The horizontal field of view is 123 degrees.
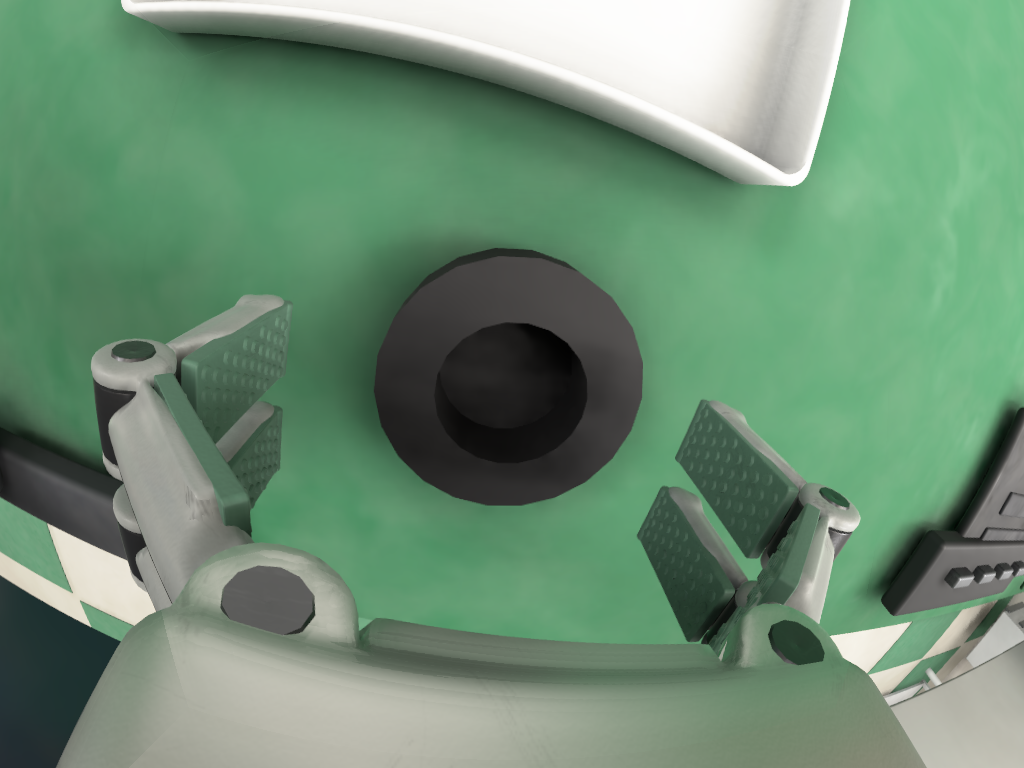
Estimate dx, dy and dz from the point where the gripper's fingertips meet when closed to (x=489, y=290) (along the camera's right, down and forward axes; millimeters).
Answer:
(0, -42, 13)

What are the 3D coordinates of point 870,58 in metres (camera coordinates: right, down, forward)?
(0.162, -0.147, 0.137)

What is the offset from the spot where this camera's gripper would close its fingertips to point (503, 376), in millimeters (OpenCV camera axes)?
(4, -17, 51)

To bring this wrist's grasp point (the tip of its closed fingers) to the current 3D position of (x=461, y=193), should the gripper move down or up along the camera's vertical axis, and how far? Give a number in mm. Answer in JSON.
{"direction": "up", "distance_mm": 79}

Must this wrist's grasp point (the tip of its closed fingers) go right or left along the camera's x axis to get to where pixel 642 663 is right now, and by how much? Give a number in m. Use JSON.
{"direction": "right", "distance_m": 0.021}

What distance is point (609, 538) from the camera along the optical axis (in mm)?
217

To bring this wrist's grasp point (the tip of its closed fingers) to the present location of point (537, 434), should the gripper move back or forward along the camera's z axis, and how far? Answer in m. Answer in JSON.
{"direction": "forward", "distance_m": 0.049}

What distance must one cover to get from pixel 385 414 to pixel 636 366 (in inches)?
3.33

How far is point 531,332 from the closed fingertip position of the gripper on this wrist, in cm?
5.8

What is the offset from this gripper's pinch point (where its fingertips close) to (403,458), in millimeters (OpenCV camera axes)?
(-30, 12, 33)

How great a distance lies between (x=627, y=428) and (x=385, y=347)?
0.086 m

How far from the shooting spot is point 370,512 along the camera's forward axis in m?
0.201

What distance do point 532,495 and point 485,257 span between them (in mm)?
86

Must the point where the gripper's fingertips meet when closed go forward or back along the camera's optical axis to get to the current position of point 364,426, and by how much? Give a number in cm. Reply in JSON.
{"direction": "forward", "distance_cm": 5.7}

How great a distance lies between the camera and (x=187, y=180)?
0.141m

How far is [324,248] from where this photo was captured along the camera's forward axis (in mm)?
157

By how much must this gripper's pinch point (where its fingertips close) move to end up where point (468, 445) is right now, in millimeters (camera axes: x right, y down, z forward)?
(-8, 7, 36)

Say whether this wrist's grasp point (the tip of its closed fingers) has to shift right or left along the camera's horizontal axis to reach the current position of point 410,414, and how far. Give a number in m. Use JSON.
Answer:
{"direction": "left", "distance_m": 0.026}

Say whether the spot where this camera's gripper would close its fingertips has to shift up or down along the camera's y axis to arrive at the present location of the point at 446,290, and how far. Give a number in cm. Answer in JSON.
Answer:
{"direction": "up", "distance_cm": 4.2}

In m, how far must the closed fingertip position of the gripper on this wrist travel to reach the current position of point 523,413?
0.058
